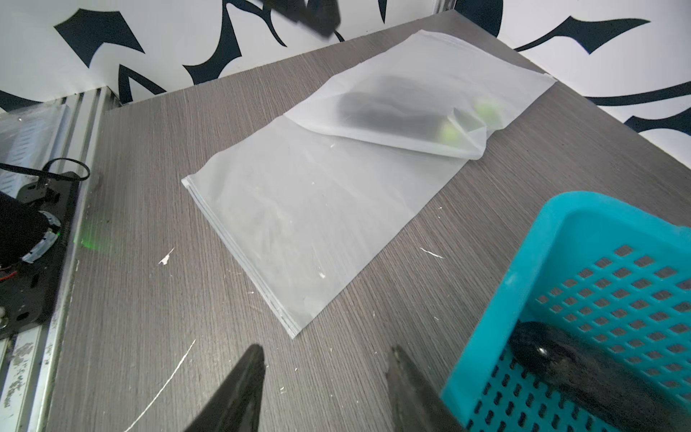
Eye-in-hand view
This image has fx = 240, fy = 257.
does the gripper's pointing line pass within 4 cm of the basket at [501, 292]
(Y/N)
N

Should the end effector go left or right so it's aligned with the eggplant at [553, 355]? Answer in a sentence.
To center on the eggplant, the arm must translate right.

Looking at this photo, what's the depth of the basket? Answer in a sentence.
The basket sits 12.9 cm from the camera.

How far ahead along the tool axis is the eggplant from the TCP? Answer in a sentence.
The along-axis distance from the fingertips to the eggplant works out to 5.0 cm.

